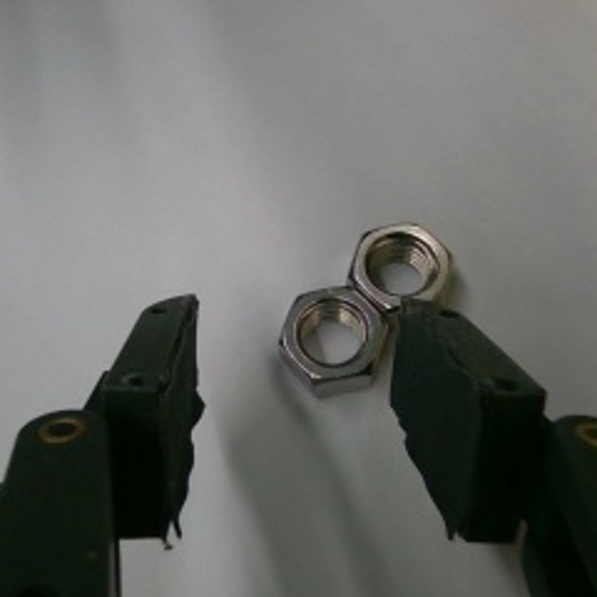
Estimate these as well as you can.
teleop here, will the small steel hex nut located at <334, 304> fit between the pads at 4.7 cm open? yes
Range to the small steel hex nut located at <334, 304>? It's 0.116 m away.
